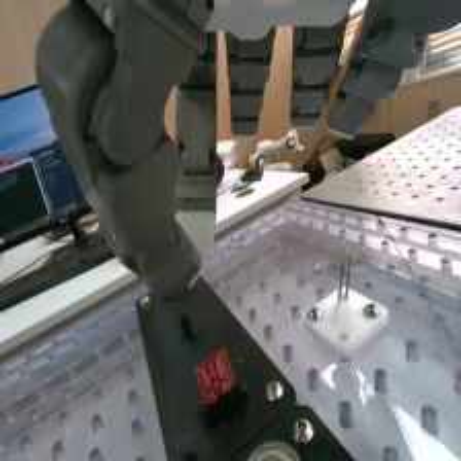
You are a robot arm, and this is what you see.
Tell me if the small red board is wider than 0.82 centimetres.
Yes
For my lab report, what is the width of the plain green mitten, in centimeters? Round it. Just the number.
No plain green mitten in this image
